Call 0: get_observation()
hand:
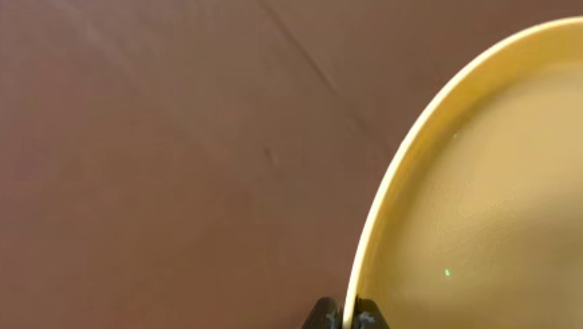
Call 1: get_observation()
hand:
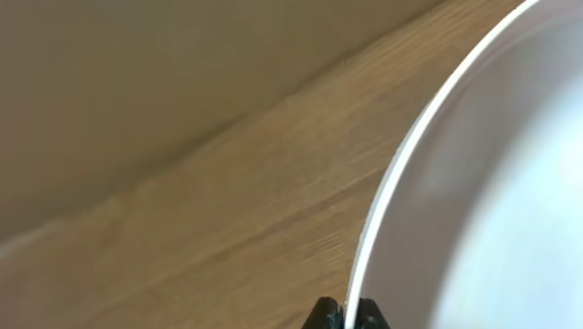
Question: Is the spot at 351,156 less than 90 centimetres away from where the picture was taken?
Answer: Yes.

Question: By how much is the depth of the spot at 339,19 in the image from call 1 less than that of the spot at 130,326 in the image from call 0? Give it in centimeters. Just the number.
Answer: 21.8

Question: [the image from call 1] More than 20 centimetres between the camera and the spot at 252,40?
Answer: Yes.

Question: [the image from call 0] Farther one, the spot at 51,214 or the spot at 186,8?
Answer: spot at 51,214

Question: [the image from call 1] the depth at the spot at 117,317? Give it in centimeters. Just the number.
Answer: 49.4

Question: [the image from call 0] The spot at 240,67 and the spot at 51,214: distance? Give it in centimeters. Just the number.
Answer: 30.0

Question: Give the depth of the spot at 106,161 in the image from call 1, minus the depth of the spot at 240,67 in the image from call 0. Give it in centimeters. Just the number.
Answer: 13.0

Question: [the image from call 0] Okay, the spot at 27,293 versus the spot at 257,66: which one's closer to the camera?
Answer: spot at 257,66

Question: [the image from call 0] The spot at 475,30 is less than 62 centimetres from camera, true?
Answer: Yes.

